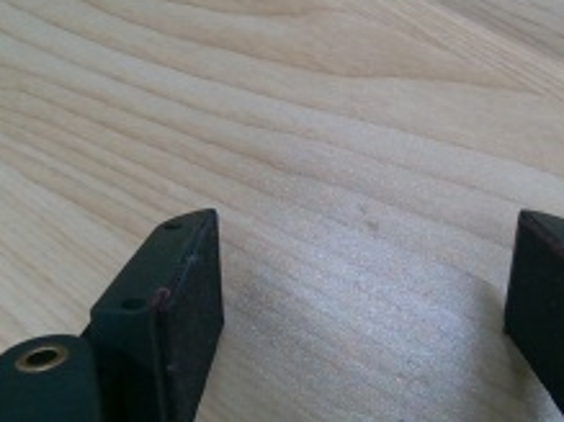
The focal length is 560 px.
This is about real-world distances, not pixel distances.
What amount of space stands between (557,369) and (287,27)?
112mm

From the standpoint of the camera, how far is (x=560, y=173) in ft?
0.41

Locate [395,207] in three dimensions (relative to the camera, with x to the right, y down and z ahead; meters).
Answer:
(0.026, -0.001, 0.125)

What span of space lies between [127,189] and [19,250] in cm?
2.7

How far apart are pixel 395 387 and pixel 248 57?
9.2cm

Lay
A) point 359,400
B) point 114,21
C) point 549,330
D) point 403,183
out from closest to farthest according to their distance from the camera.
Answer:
1. point 549,330
2. point 359,400
3. point 403,183
4. point 114,21

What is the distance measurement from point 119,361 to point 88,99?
96 millimetres

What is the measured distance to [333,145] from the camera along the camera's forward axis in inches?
5.28

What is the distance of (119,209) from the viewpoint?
5.12 inches

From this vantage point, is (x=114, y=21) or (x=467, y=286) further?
(x=114, y=21)

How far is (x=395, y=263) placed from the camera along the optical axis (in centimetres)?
11.8

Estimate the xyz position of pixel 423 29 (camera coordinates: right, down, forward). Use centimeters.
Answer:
(3.8, -4.9, 15.0)

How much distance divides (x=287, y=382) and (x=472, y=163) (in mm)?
66

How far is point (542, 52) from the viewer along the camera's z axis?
143mm

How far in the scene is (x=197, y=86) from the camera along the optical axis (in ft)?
0.48

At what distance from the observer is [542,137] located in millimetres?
131

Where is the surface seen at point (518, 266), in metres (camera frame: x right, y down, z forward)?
(0.040, 0.009, 0.091)

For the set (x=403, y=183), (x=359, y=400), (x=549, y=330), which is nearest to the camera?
(x=549, y=330)

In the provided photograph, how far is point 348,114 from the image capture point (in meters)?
0.14

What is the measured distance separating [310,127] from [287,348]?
0.181 ft

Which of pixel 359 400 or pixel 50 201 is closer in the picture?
pixel 359 400

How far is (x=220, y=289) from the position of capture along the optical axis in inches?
4.26
